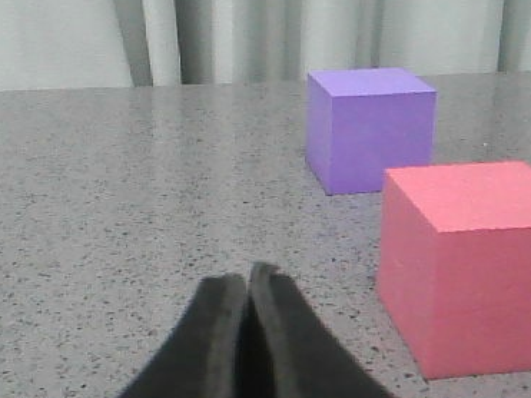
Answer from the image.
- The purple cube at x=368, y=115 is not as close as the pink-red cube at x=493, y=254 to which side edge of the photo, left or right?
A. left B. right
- B. right
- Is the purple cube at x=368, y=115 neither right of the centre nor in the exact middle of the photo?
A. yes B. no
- B. no
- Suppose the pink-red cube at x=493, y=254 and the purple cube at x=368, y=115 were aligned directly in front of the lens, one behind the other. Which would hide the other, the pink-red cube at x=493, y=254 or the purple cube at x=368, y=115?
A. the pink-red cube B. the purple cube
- A. the pink-red cube
